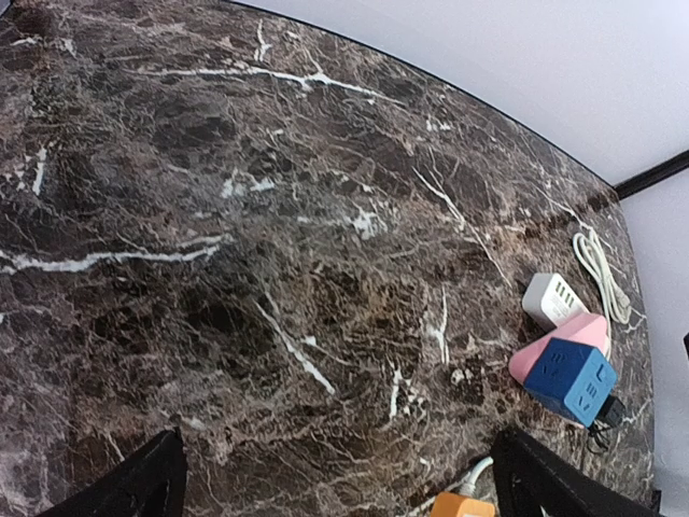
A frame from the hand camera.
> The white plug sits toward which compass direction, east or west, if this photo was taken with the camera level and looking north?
east
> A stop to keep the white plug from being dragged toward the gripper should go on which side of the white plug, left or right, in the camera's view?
left
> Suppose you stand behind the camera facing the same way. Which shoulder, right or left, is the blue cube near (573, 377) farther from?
left
